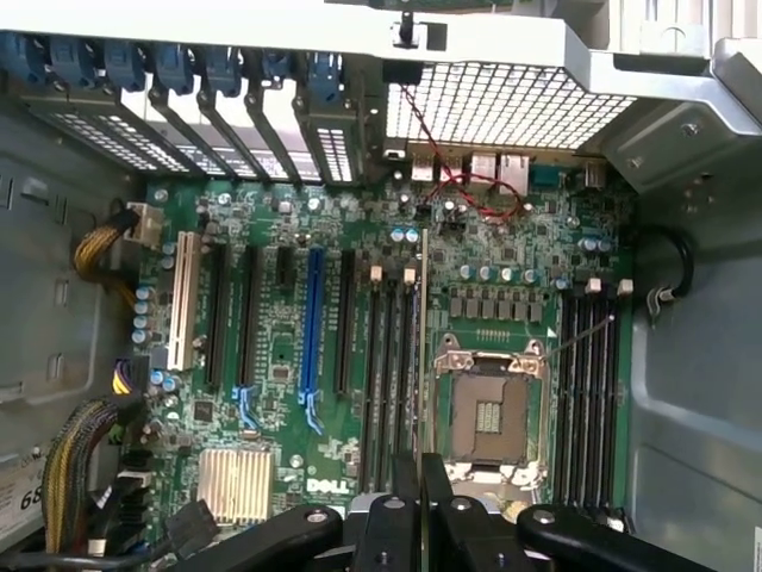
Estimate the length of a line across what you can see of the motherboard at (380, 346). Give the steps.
Real size ≈ 31.3 cm
Endpoints: (146, 359), (629, 333)
Size in the image = √((629 − 146)² + (359 − 333)²) = 484 px
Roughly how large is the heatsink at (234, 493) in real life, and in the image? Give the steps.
Real size ≈ 4.6 cm
Endpoints: (233, 523), (236, 449)
Size in the image = √((236 − 233)² + (523 − 449)²) = 74 px
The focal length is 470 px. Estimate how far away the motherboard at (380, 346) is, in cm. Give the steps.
Depth = focal length × real size ÷ size in the image = 470 × 31.3 ÷ 484 = 30.4 cm
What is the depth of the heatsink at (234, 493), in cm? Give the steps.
Depth = focal length × real size ÷ size in the image = 470 × 4.6 ÷ 74 = 29.2 cm
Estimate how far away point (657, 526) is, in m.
0.268
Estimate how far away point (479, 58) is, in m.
0.157
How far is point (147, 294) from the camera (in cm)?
29.5
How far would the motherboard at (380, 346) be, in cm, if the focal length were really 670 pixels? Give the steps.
Depth = focal length × real size ÷ size in the image = 670 × 31.3 ÷ 484 = 43.3 cm
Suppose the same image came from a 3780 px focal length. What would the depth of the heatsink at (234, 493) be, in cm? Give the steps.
Depth = focal length × real size ÷ size in the image = 3780 × 4.6 ÷ 74 = 235.0 cm
